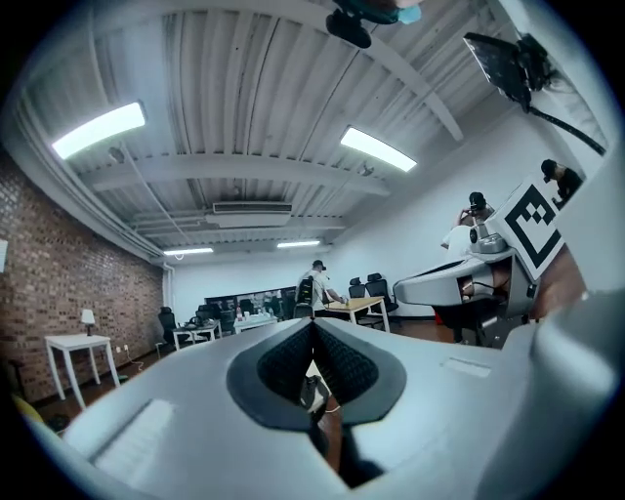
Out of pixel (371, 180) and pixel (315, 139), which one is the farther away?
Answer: Pixel (371, 180).
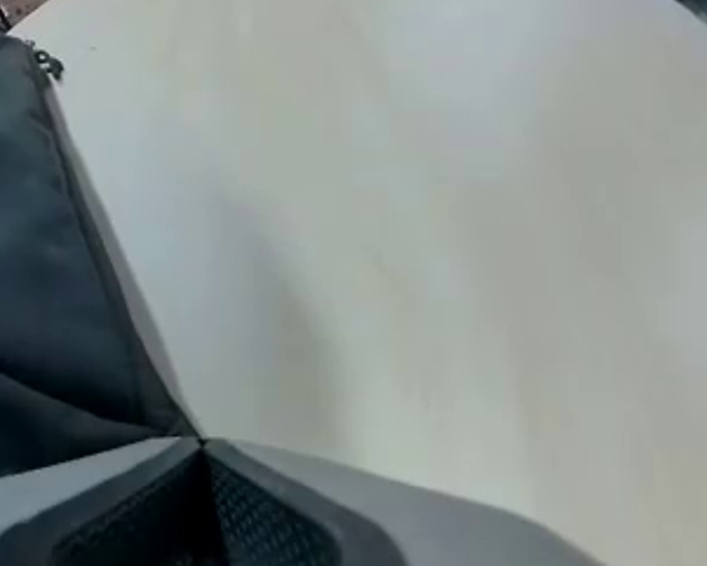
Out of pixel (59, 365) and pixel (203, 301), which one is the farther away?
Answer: Pixel (203, 301).
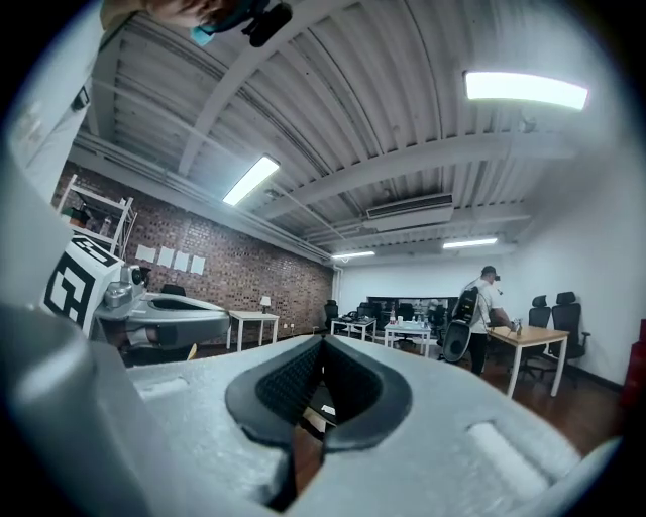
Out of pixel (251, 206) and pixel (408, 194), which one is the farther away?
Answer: Pixel (251, 206).
